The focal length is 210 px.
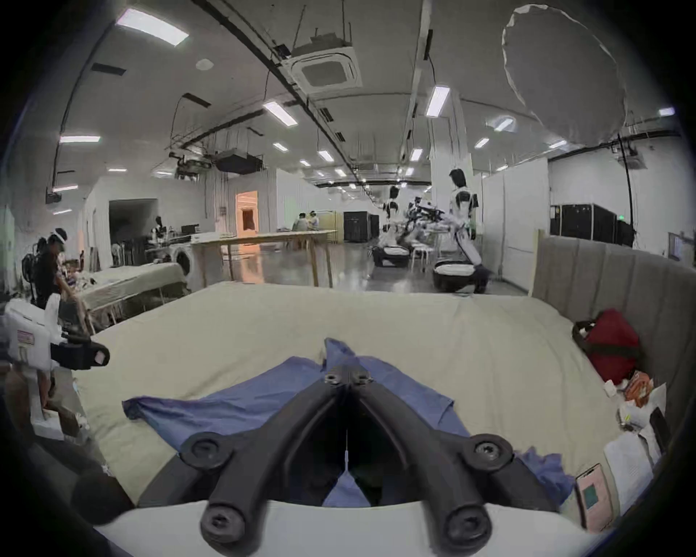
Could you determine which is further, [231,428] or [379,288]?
[379,288]

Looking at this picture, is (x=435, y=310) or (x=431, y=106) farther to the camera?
(x=431, y=106)

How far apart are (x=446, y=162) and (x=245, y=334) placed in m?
6.204

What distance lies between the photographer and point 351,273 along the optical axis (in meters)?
3.594

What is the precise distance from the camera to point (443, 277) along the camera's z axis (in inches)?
88.65

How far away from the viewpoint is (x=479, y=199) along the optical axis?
3.301 metres

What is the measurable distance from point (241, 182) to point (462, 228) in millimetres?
7751

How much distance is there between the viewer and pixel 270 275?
3.654 metres

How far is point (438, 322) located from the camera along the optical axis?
0.683m

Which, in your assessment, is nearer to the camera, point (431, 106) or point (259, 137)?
point (431, 106)

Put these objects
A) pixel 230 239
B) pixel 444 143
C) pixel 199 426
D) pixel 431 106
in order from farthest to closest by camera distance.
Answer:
pixel 444 143 → pixel 431 106 → pixel 230 239 → pixel 199 426

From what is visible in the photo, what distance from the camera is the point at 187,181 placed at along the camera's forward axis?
18.254ft

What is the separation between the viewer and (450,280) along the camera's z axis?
2.198m

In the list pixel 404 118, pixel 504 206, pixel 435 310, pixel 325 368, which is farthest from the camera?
pixel 404 118

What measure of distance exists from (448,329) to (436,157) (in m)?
5.926

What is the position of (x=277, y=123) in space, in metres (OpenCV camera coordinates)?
(-2.690, -5.896, 6.060)

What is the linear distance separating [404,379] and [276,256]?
6186mm

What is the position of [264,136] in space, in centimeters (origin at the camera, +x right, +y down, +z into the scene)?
(-355.8, -608.6, 697.1)

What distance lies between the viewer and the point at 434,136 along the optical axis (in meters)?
4.638

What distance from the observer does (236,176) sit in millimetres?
6651

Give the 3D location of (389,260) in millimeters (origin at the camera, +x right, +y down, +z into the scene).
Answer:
(771, -333, 3733)

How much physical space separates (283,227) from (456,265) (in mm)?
6328

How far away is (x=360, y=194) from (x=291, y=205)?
9.295ft
